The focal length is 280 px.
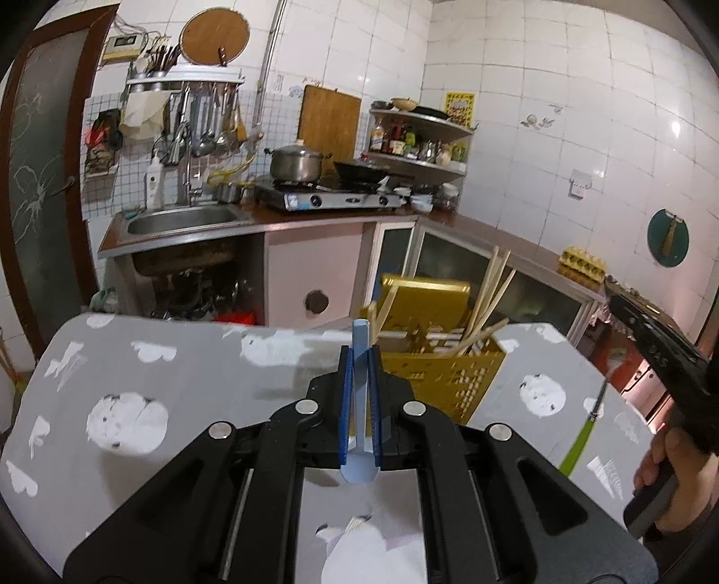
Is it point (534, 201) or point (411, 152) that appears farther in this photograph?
point (411, 152)

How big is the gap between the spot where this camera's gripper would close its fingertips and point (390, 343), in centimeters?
19.2

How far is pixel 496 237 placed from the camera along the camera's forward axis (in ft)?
4.69

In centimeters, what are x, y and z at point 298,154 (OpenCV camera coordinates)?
(-27.0, -57.9, 110.7)

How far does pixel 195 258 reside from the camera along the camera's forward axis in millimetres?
888

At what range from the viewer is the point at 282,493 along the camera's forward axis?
41 mm

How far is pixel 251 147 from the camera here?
1.24 metres

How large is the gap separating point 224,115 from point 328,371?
134.1 cm

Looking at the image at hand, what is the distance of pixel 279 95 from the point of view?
122.5cm

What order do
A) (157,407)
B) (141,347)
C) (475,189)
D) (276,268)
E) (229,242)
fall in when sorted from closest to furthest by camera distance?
(157,407), (141,347), (229,242), (276,268), (475,189)

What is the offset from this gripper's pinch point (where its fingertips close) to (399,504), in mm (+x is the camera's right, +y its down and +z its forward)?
(40, 182, 81)

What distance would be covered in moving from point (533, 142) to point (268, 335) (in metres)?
1.91

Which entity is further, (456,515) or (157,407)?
(157,407)

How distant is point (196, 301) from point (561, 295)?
5.606 feet

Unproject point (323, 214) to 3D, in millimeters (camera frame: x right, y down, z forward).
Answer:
(-156, -313, 1170)

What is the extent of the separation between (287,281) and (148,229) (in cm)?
63.1

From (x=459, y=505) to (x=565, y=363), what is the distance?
598 mm

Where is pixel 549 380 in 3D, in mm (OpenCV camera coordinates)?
(350, 173, 403)

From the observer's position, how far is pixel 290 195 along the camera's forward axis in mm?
1049

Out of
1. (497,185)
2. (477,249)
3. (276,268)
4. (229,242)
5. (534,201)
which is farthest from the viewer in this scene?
(497,185)

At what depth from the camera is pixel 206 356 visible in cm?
34.4

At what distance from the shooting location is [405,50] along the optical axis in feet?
5.16

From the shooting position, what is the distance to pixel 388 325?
12.29 inches

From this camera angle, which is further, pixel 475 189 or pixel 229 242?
pixel 475 189

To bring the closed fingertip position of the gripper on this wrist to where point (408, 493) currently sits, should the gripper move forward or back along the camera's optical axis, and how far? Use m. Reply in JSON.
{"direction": "forward", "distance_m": 0.094}

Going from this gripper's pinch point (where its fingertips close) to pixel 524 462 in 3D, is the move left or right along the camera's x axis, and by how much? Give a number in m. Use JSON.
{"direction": "right", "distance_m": 0.039}

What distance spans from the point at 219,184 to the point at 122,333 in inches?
43.49
